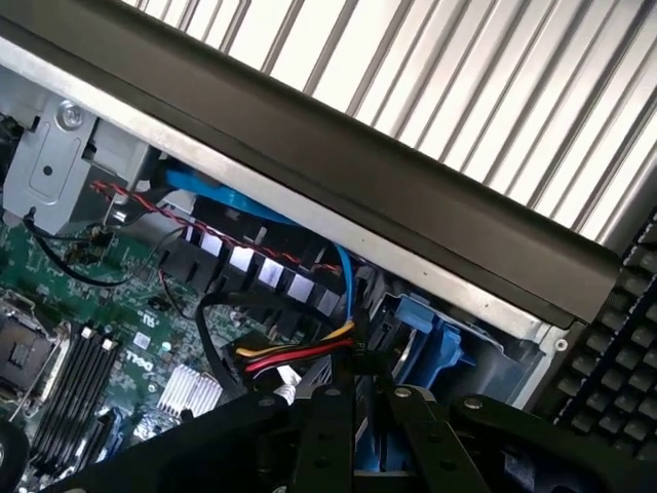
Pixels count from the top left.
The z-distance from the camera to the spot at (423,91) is 32.7 cm.
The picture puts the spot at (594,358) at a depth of 29.4 cm.
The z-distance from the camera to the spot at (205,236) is 25.0 cm.
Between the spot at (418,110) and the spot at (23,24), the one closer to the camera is the spot at (23,24).
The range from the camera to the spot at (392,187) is 16.1 cm.
